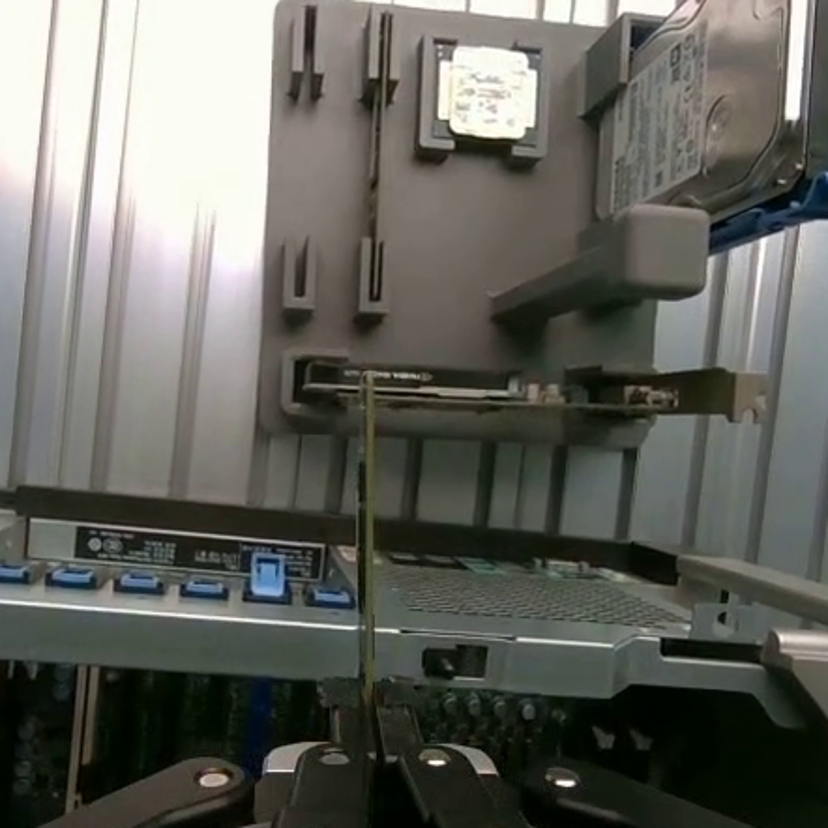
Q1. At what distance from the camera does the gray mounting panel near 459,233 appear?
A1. ~37.3 cm

